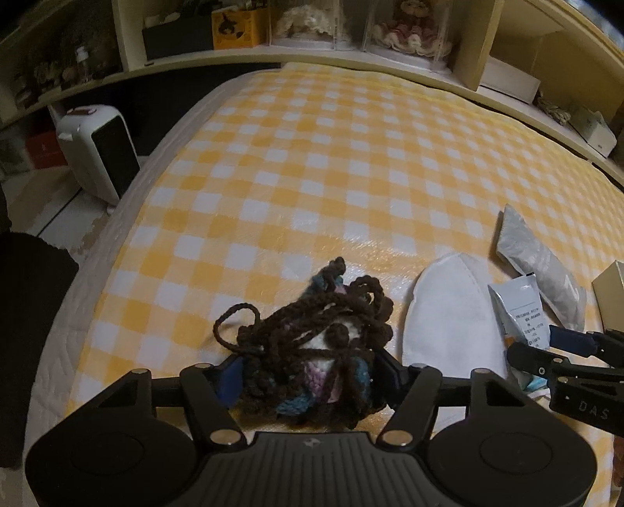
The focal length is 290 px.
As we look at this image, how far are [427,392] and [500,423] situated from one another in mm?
26

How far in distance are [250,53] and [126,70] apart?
0.285m

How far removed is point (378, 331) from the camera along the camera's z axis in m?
0.121

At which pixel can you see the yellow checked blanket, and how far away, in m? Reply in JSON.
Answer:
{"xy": [312, 155], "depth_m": 0.259}

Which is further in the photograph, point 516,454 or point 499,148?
point 499,148

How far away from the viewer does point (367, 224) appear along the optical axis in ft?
0.738

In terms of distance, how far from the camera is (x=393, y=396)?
102 millimetres

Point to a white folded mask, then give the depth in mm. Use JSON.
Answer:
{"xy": [448, 312], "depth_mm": 191}

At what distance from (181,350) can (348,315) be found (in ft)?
0.346

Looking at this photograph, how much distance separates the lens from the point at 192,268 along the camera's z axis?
188mm

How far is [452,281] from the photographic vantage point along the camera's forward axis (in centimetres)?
20.1

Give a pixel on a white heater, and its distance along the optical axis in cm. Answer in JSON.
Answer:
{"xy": [97, 152], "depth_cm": 38.4}

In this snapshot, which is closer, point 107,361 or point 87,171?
point 107,361

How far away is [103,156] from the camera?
1.308 feet

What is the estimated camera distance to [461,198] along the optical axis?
0.848 feet

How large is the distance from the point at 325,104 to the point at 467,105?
0.272m

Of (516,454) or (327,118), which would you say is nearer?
(516,454)

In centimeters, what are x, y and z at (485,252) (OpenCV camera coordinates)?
(16.0, -2.9, 23.1)

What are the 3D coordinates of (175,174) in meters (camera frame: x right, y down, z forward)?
(-0.118, -0.096, 0.222)

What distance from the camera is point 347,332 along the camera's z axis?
0.119 meters

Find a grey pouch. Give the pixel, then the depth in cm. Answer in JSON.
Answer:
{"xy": [542, 265], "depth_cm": 21.2}
